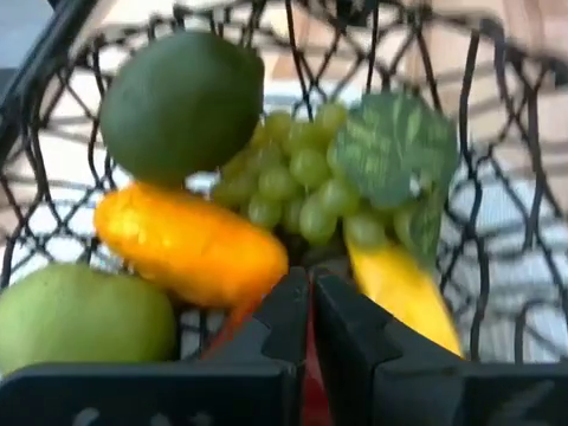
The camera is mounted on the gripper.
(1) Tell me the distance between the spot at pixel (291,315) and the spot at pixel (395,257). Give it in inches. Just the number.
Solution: 4.1
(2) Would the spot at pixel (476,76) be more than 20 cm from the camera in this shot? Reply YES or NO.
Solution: YES
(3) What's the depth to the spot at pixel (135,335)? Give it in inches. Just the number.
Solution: 6.2
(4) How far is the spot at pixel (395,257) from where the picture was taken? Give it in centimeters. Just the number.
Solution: 16.8
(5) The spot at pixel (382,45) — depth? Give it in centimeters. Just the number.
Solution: 30.8
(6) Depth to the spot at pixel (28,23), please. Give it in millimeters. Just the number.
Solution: 1980
